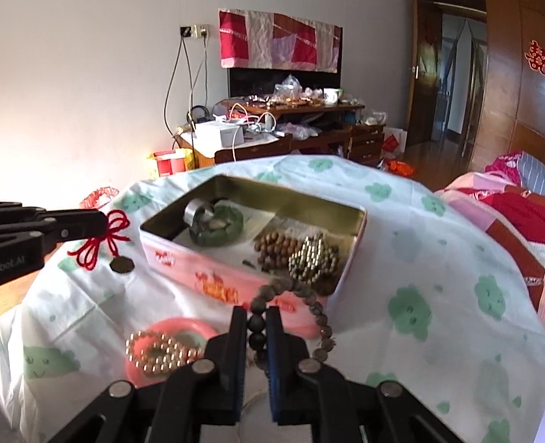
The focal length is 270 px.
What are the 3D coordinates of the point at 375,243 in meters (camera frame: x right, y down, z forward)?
(0.123, 0.024, 0.304)

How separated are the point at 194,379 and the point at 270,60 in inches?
64.47

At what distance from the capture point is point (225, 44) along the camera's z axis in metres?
1.181

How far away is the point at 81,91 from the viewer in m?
0.999

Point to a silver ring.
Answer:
(197, 209)

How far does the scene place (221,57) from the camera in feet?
4.034

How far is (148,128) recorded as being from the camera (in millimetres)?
1327

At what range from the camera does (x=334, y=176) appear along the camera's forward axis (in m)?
0.438

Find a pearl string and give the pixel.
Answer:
[155, 350]

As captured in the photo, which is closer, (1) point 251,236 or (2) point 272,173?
(1) point 251,236

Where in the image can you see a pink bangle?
(173, 328)

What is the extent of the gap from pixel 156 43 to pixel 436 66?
132.89 inches

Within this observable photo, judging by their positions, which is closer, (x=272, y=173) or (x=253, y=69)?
(x=272, y=173)

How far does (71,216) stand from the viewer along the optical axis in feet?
0.426

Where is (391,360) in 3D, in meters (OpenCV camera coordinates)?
(0.096, 0.106, 0.175)

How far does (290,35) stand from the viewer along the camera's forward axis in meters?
1.351

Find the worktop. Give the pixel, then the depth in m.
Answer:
[413,255], 0.284 m

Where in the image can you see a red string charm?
[101, 239]

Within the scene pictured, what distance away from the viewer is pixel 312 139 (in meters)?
1.493

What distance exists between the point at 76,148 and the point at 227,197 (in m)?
1.290

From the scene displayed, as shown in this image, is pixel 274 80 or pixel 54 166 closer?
pixel 54 166

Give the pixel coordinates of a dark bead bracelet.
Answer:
[291, 293]

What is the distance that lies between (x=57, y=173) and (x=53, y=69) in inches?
22.78
